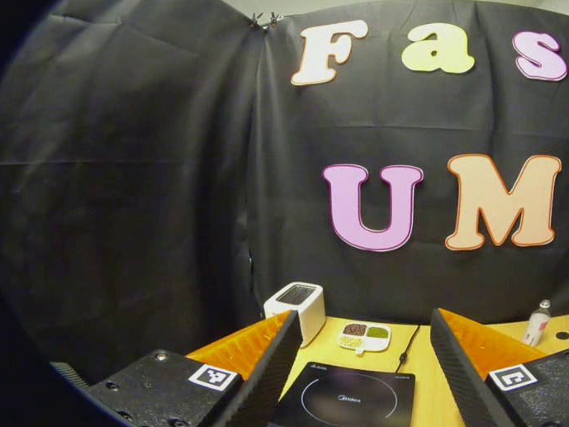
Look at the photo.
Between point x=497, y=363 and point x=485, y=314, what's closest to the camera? point x=497, y=363
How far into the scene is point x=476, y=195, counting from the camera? about 23.3 inches
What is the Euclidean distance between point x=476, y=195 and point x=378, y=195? about 11.6 inches
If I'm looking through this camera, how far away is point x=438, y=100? about 24.3 inches
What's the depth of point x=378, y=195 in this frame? about 29.4 inches
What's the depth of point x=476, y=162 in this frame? about 22.7 inches
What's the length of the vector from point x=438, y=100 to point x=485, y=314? about 31.7 inches
